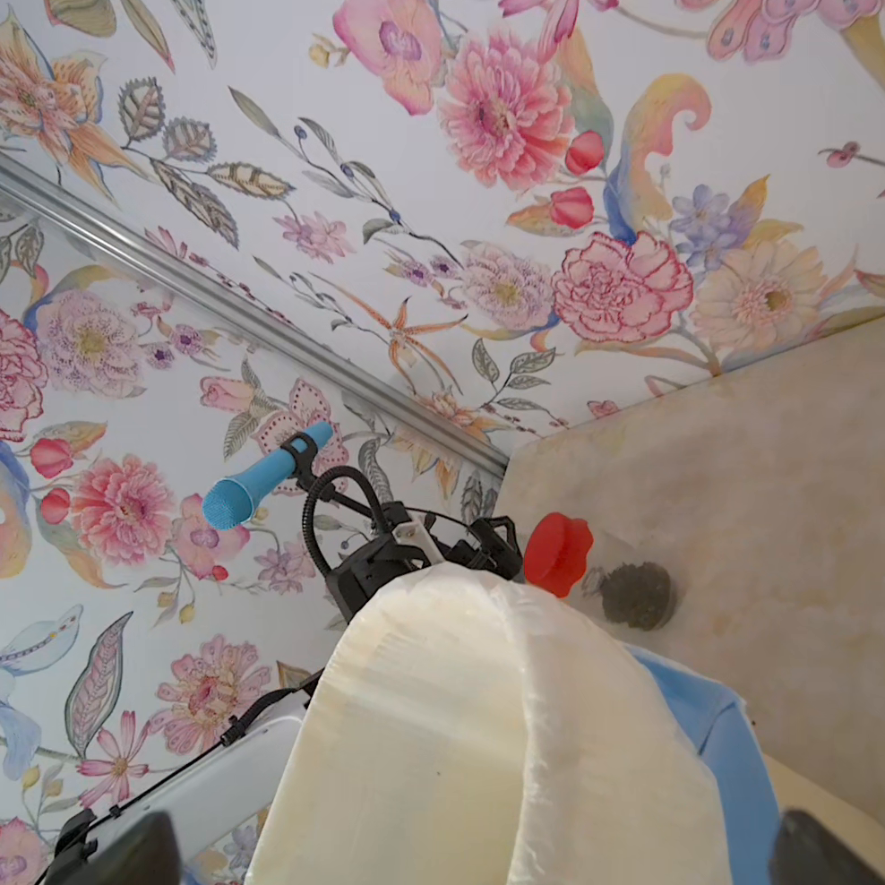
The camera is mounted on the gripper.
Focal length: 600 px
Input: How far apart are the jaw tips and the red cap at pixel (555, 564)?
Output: Approximately 17.1 inches.
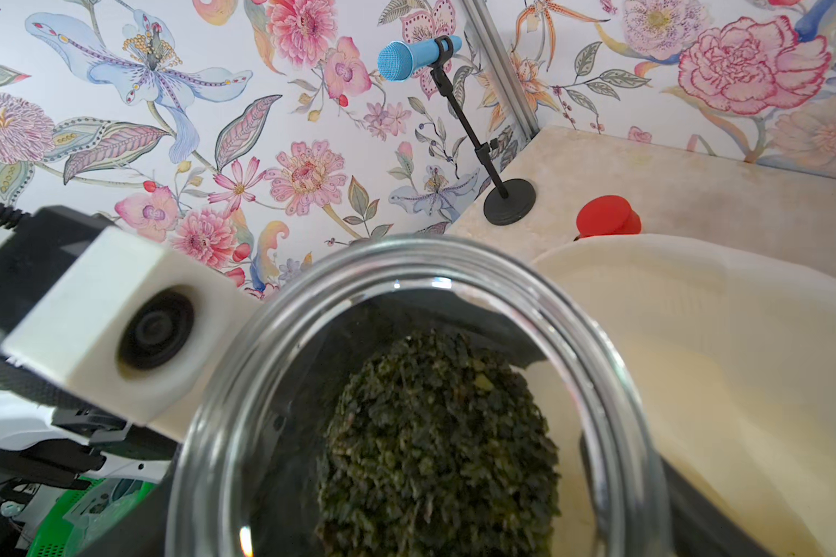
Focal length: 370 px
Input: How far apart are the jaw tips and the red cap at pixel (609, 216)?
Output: Approximately 17.2 inches.
